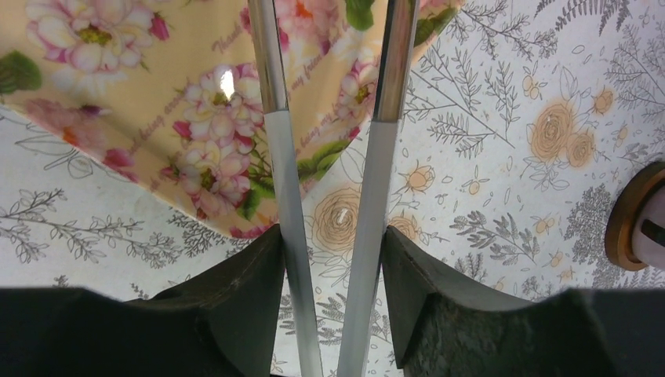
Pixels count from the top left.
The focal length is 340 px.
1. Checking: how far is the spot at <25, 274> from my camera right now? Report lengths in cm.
14.5 cm
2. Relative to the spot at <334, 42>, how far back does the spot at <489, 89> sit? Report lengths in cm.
5.0 cm
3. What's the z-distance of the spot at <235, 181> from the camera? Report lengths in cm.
16.5 cm
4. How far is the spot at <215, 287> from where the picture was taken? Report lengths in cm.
7.9 cm
